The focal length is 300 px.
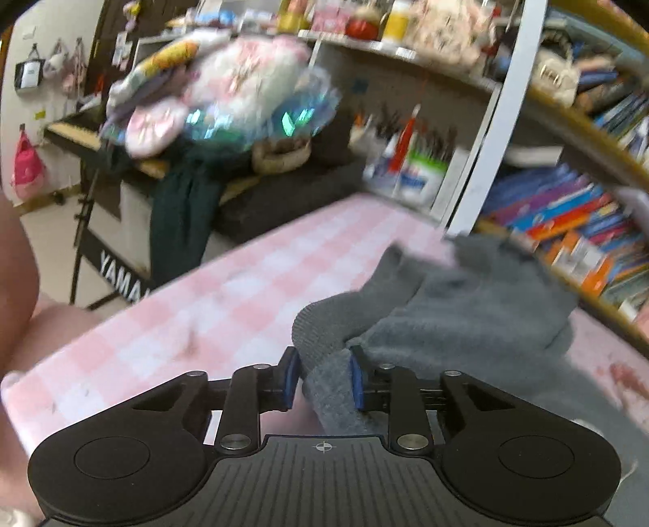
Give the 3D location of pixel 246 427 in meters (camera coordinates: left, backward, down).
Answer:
(0.019, -0.065, 0.035)

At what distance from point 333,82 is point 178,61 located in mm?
472

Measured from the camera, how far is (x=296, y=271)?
0.903ft

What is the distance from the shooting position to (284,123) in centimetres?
37.4

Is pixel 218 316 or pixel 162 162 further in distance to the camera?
pixel 162 162

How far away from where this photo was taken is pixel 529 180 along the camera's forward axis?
1.595ft

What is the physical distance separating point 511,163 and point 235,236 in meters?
0.539

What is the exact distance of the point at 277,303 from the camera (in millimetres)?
231

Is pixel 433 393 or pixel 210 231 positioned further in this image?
pixel 210 231

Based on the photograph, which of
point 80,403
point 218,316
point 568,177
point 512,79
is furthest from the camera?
point 568,177

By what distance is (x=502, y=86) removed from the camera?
1.212ft

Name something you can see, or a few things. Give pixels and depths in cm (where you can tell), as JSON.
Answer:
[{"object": "mat", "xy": [227, 292], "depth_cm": 22.5}, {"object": "grey garment", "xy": [467, 308]}, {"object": "cluttered keyboard stand", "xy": [122, 280], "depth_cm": 74.5}]

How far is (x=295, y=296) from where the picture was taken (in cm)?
24.4

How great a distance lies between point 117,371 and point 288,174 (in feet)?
1.128

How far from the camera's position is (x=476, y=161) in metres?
0.460

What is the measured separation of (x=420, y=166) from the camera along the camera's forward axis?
554 mm

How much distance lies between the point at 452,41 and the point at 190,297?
0.553 metres

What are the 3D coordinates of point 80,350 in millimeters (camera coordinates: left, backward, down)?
(149, -136, 43)
